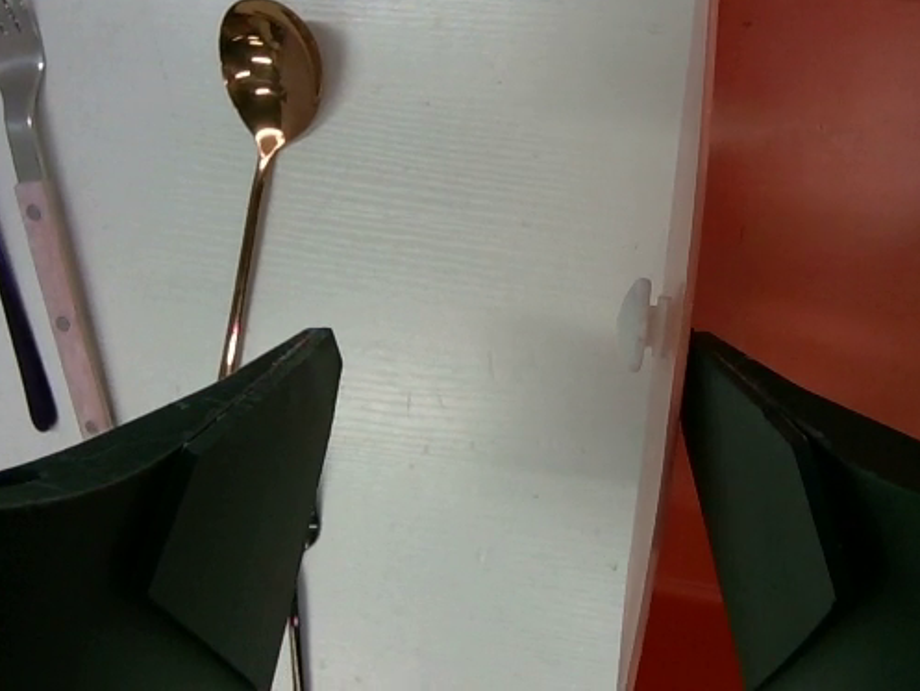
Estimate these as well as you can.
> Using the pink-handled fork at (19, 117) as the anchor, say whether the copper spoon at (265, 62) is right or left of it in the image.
right
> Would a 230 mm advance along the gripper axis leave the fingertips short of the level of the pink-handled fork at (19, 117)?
no
